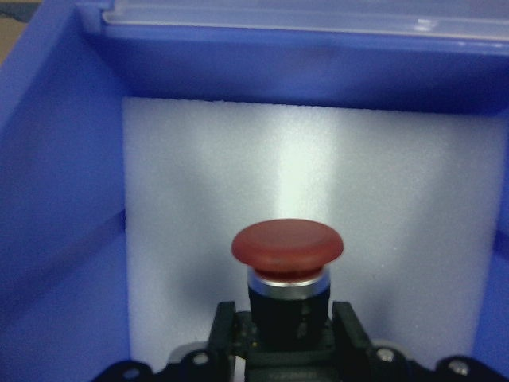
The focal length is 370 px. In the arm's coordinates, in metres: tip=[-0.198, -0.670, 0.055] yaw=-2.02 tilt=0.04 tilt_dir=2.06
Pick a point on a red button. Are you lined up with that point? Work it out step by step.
Red button: pixel (287, 243)
Going straight down, the gripper lands at: (283, 325)
Offset right in the picture ≈ 0.001 m
Offset up in the picture ≈ 0.042 m
Picture right, in the arm's axes = (cos(yaw), sin(yaw)) = (cos(-2.02), sin(-2.02)) = (-0.434, -0.901)
Picture up, in the arm's axes = (-sin(yaw), cos(yaw)) = (0.901, -0.434)
Move = offset right × picture right + offset up × picture up = 0.001 × (-0.434, -0.901) + 0.042 × (0.901, -0.434) = (0.037, -0.019) m
Target = tip + move = (-0.198, -0.670) + (0.037, -0.019) = (-0.161, -0.689) m
Length of the move = √(0.037² + (-0.019)²) = 0.042 m
Lined up (within 0.02 m)? 0.042 ≥ 0.02, so no
